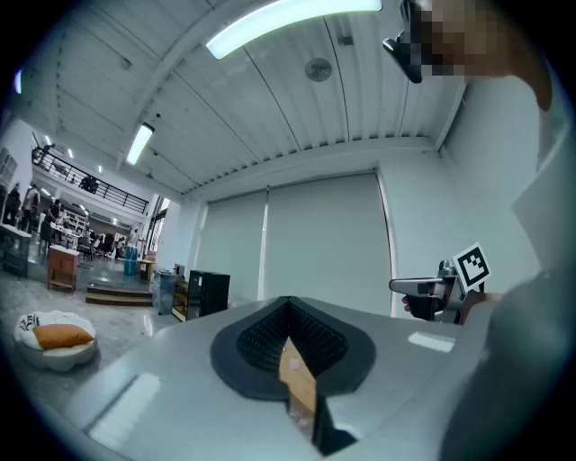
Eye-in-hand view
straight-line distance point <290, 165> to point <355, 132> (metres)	1.04
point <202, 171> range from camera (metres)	2.43
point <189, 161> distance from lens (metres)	2.11
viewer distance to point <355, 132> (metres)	1.49
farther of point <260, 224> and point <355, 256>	point <260, 224>
